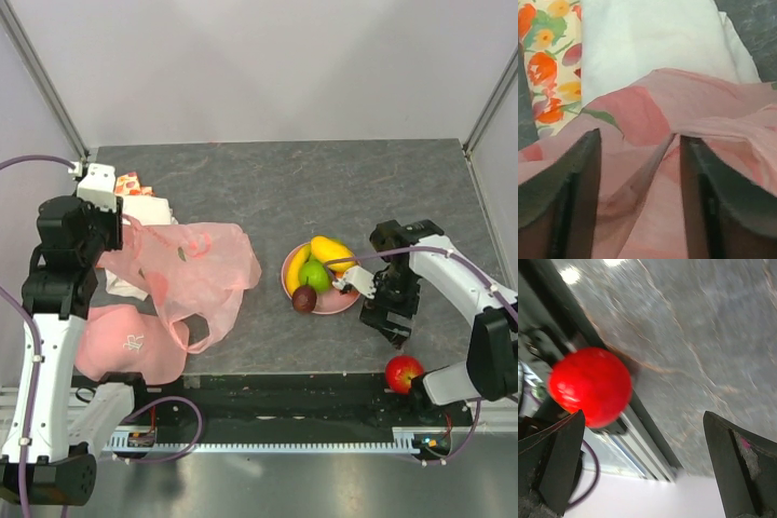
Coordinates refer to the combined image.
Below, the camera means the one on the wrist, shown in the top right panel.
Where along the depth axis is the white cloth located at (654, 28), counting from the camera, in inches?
16.3
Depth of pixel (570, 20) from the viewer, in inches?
18.1
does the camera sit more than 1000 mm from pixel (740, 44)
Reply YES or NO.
NO
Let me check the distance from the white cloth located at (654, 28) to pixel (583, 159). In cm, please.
32.5
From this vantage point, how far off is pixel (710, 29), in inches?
16.2
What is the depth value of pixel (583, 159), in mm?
113
